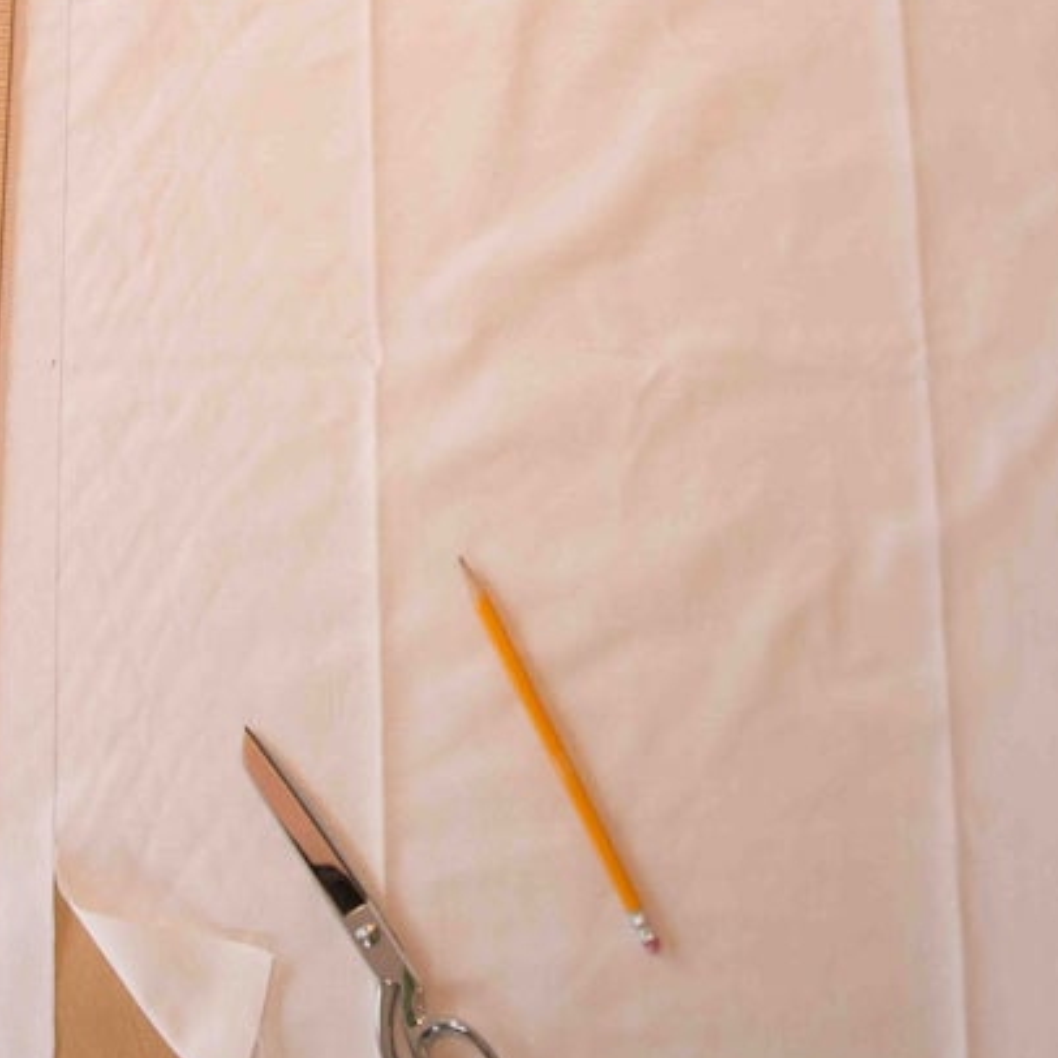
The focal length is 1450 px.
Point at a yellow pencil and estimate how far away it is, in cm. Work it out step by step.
Position in the image: (561, 762)
Edges: (462, 558), (655, 949)
Size in pixels = √((655 - 462)² + (949 - 558)²) = 436 px
Physical size ≈ 18.8 cm
Depth = focal length · physical size / size in pixels = 1450 · 18.8 / 436 = 62.5 cm
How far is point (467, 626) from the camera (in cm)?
64.6
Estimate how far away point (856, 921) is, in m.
0.629
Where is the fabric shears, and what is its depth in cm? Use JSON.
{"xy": [392, 1007], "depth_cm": 60.8}
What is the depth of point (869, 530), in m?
0.649
